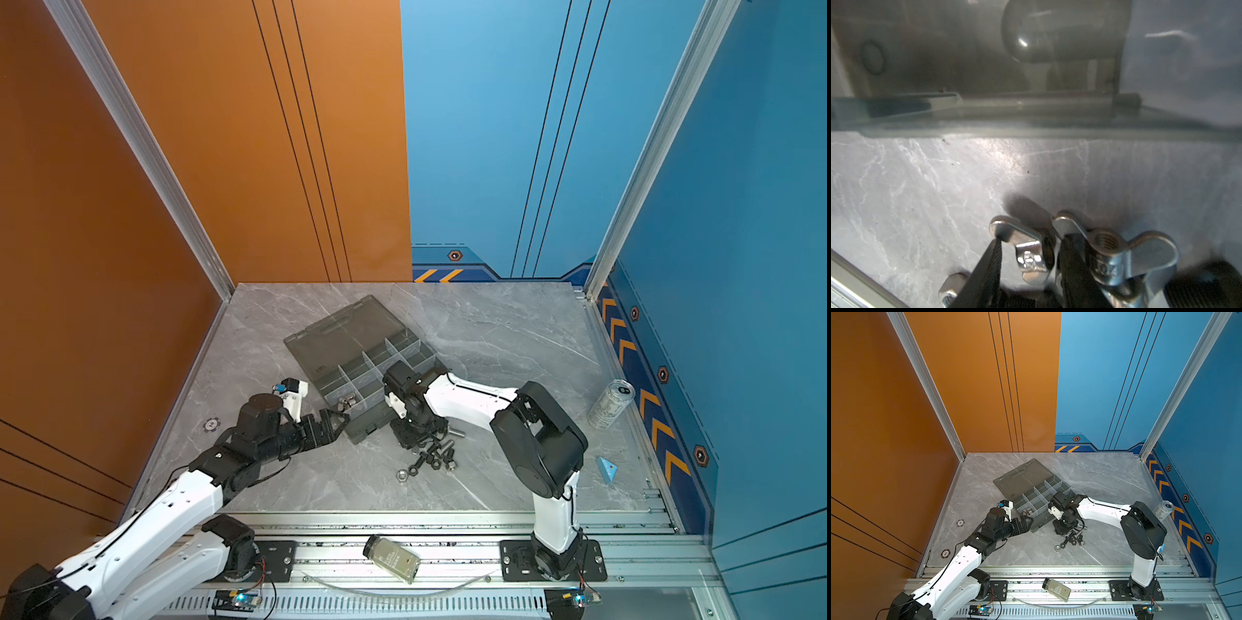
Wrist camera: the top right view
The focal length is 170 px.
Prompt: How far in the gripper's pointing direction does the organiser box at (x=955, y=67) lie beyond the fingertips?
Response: 0.031 m

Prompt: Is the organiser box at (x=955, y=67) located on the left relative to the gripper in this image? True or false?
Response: true

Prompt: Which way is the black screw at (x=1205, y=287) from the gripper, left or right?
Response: right

